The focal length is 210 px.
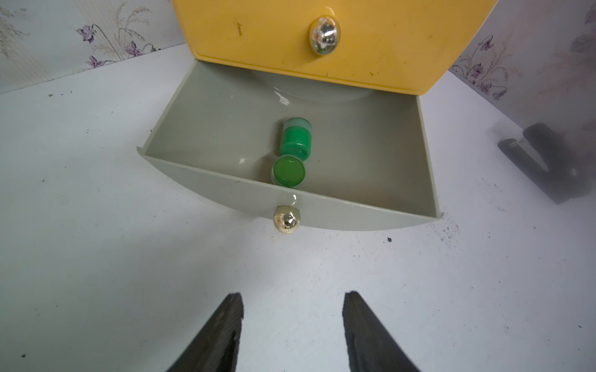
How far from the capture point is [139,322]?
178 mm

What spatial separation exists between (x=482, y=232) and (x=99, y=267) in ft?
1.363

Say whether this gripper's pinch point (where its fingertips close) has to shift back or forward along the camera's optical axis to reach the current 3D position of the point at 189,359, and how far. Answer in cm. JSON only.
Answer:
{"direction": "back", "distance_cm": 3.6}

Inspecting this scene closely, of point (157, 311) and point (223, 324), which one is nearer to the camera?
point (223, 324)

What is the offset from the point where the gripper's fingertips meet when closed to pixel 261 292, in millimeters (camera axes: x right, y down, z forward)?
(-31, 47, 104)

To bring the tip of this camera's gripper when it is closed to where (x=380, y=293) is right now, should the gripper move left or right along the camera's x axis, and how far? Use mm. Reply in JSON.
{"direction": "right", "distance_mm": 87}

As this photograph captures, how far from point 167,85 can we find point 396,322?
0.388 meters

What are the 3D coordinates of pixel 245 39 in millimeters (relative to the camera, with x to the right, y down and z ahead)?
(-38, -106, 165)

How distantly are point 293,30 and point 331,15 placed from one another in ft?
0.093

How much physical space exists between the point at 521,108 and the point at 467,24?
425 mm

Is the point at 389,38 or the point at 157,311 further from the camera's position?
the point at 157,311

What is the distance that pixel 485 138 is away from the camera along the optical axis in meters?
0.329

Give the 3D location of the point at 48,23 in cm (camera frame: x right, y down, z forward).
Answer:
(-30.6, -18.7, 25.9)

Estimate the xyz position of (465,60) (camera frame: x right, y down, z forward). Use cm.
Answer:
(37.0, -24.7, 44.9)

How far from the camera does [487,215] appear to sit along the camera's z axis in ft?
0.878

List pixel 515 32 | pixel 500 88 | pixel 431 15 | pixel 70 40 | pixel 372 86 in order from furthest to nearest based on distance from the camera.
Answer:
pixel 500 88 > pixel 515 32 > pixel 70 40 > pixel 372 86 > pixel 431 15

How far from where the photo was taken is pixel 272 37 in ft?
0.530

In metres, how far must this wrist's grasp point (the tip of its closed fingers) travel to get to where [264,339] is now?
0.121

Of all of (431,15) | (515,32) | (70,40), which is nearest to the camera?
(431,15)

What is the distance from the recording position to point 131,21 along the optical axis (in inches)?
12.07

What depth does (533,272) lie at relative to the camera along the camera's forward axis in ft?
0.793

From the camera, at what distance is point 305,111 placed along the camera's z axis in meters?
0.277

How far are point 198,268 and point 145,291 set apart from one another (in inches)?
1.84

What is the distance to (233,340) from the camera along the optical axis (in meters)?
0.083

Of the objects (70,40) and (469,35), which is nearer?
(469,35)

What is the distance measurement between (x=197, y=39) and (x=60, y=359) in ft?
0.852

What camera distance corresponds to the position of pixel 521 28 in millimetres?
370
